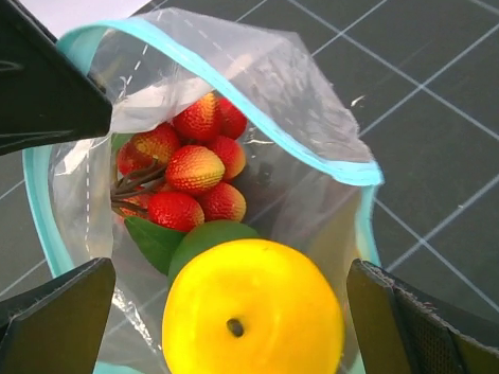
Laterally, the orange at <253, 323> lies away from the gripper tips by 1.0 cm to the right.
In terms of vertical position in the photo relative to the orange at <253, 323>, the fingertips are further up.
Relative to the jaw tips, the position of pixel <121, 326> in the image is lower.
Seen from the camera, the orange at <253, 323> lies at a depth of 16.6 cm.
